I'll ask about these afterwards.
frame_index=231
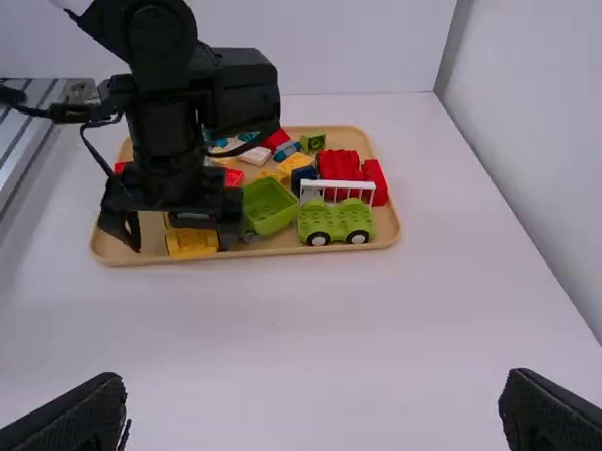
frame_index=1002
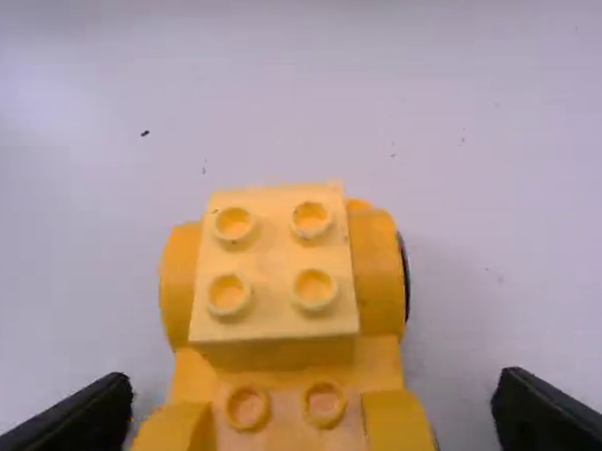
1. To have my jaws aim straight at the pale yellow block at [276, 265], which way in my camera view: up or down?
up
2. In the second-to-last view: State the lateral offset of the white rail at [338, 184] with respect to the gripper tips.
right 0.029 m
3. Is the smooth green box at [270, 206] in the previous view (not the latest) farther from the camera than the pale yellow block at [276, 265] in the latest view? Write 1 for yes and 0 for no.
1
